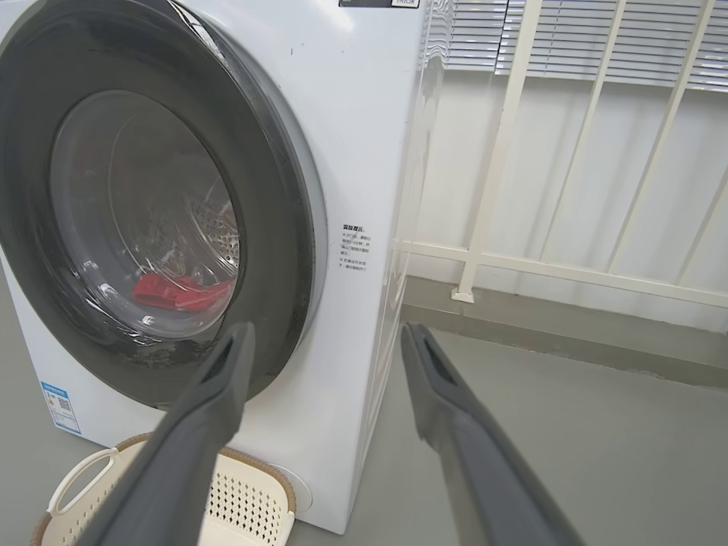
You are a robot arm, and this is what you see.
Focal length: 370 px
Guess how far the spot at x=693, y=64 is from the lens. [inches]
39.1 inches
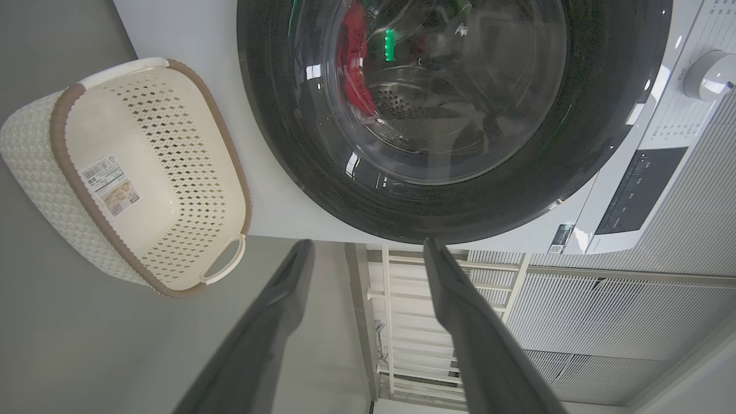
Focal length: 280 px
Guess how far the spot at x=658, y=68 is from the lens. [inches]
11.0 inches
